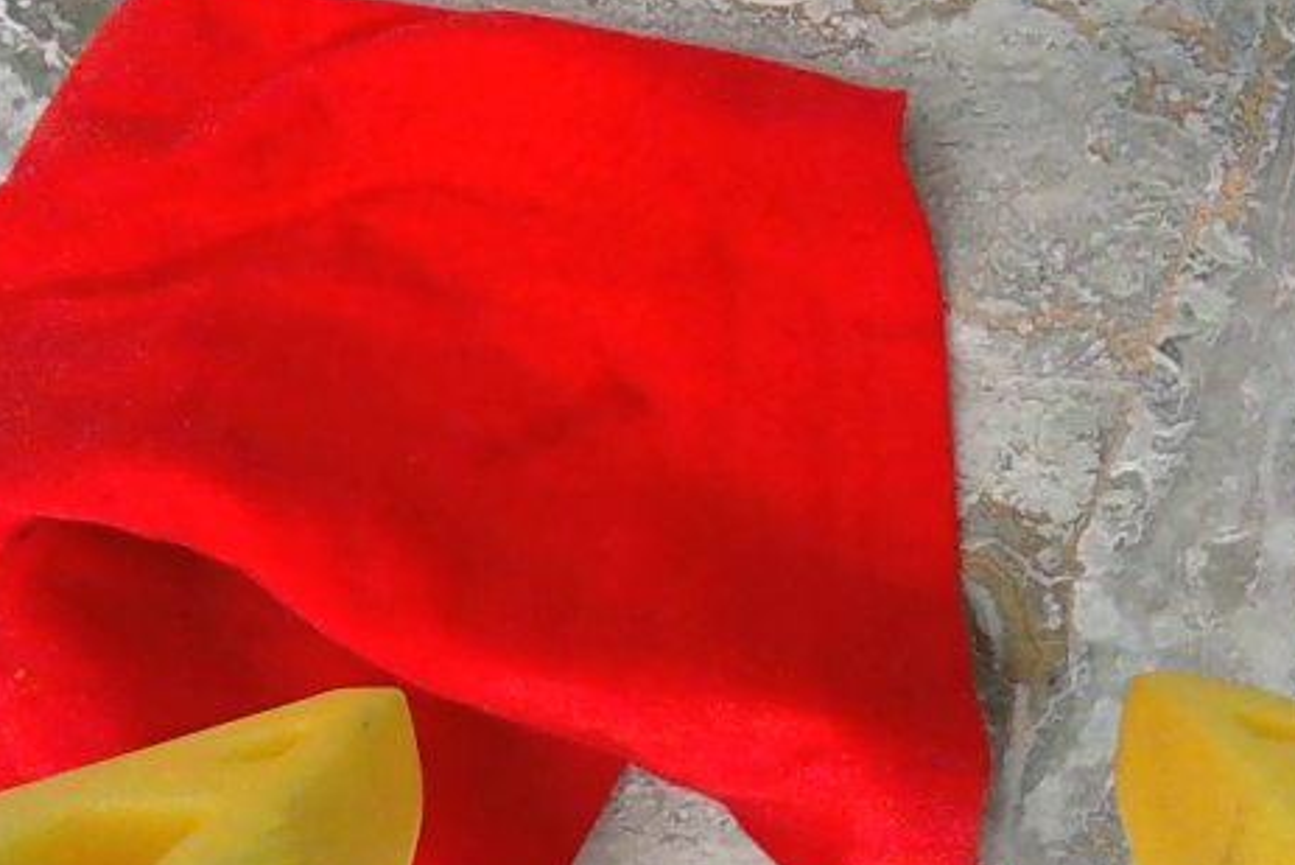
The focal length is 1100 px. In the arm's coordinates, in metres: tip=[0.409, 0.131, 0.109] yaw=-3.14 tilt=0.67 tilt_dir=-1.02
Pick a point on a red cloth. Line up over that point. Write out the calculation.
Red cloth: pixel (482, 362)
Spot straight below the gripper: (983, 597)
Gap right in the image: about -0.086 m
Gap up in the image: about 0.041 m
Image right, in the arm's axes = (cos(yaw), sin(yaw)) = (cos(-3.14), sin(-3.14)) = (-1.000, -0.002)
Image up, in the arm's axes = (-sin(yaw), cos(yaw)) = (0.002, -1.000)
Move = gap right * image right + gap up * image up = -0.086 * (-1.000, -0.002) + 0.041 * (0.002, -1.000) = (0.086, -0.041) m
Target = tip + move = (0.409, 0.131) + (0.086, -0.041) = (0.495, 0.090) m
Length of the move = sqrt(0.086^2 + (-0.041)^2) = 0.095 m
Lined up already (within 0.02 m)? 0.095 >= 0.02, so no
